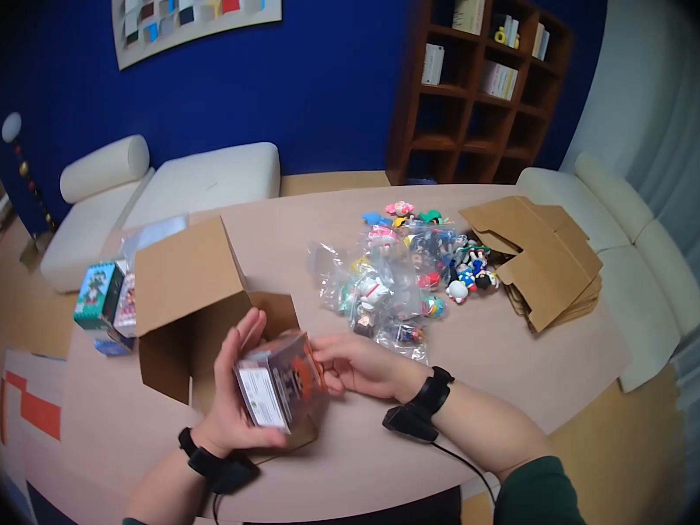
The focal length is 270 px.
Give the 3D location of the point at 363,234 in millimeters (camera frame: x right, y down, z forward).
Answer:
(28, -57, 546)

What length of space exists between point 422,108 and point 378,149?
510mm

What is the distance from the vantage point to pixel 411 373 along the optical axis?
0.299 meters

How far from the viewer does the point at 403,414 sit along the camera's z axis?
11.29 inches

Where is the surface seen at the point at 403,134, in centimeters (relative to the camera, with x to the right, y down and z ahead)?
(34.3, -83.2, 158.3)

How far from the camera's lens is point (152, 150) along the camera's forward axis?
1.576 meters

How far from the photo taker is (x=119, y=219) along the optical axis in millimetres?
1215

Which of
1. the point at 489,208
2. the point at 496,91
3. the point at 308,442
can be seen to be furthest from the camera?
the point at 496,91

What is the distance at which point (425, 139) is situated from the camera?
5.229 feet

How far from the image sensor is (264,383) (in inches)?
8.64

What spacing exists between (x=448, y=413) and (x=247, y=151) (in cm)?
178.0

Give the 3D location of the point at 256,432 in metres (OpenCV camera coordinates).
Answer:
(-0.093, 0.168, 0.215)

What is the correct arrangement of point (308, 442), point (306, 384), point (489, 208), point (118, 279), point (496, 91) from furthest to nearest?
point (496, 91)
point (489, 208)
point (118, 279)
point (308, 442)
point (306, 384)

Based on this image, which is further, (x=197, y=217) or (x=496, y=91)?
(x=496, y=91)

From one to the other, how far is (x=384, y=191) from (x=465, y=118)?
4.147 feet

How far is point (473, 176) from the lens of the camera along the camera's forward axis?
1.742 m

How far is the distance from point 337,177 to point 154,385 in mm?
1901

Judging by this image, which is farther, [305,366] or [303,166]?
[303,166]

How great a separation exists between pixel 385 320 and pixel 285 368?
20.3 centimetres

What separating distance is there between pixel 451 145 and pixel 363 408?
1746mm

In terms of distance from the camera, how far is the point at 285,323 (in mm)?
337

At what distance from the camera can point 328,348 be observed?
1.047 feet
